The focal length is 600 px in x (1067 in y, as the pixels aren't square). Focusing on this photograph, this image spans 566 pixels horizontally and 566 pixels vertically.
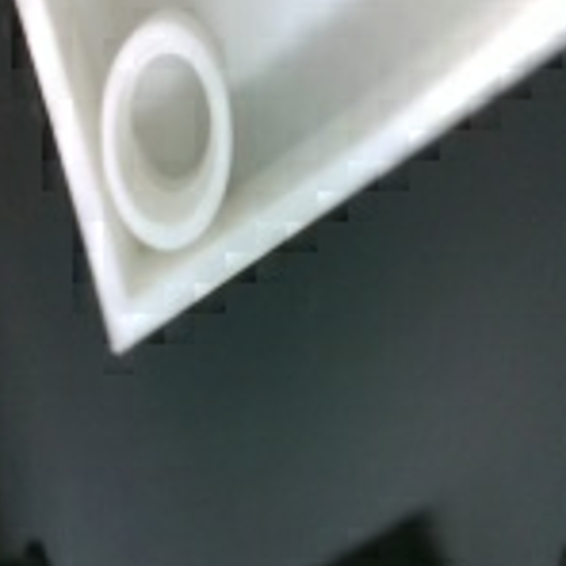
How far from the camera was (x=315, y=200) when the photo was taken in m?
0.151

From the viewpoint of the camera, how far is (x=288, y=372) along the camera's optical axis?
7.61 inches

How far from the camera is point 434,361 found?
0.198 metres

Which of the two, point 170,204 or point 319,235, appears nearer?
point 170,204

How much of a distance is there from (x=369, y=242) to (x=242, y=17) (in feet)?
0.180

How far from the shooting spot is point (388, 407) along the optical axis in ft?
0.653

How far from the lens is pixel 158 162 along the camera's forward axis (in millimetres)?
171

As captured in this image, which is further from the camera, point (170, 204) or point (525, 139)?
point (525, 139)

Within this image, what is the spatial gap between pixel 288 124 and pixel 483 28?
0.055 meters

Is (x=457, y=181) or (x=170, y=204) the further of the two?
(x=457, y=181)

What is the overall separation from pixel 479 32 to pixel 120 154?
0.097m

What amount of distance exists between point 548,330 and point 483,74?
0.073m

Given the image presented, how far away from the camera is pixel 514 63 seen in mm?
152

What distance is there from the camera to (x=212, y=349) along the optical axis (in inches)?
7.44

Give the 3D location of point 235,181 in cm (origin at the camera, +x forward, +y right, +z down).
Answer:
(17.5, -1.4, -1.7)

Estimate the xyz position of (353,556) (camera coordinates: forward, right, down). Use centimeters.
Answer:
(20.7, 2.4, 5.2)

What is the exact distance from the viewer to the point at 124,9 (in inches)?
6.56

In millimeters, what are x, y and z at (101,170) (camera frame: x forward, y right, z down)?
(151, -46, -16)

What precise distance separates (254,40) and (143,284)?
5.2cm

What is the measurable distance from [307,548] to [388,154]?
8.9cm

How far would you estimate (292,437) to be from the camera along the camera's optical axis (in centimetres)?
19.7
